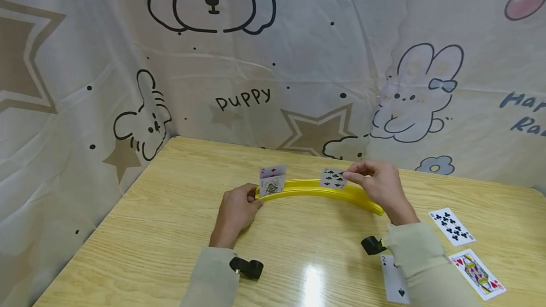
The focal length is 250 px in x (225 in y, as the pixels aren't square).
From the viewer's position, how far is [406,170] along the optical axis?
63.6 centimetres

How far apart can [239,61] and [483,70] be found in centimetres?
47.8

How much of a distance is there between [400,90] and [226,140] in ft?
1.500

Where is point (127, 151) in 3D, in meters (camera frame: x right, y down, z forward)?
(-0.323, -0.006, 0.567)

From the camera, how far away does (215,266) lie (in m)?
0.386

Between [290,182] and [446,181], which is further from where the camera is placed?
[446,181]

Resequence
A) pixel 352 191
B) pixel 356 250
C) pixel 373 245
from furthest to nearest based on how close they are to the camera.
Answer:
pixel 352 191, pixel 356 250, pixel 373 245

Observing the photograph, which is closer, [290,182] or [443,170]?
[290,182]

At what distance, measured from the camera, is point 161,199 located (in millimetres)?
568

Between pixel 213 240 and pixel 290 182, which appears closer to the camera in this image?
pixel 213 240

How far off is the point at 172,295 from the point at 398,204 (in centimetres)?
41.2

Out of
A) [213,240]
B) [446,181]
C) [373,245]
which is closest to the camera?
[373,245]

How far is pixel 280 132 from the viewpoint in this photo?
63.0cm

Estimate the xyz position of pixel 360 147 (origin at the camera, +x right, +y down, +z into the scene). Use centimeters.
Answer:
(22.6, -1.7, 62.4)

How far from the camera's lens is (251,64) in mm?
514

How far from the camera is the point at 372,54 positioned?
1.483 ft

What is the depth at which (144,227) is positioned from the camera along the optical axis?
20.32 inches

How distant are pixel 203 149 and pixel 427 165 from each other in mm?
600

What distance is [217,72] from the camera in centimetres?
55.6

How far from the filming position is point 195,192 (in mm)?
583

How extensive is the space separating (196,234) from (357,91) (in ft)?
1.534

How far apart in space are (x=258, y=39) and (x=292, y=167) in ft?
1.102

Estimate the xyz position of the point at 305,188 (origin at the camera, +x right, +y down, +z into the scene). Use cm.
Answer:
(7.4, 8.9, 55.8)
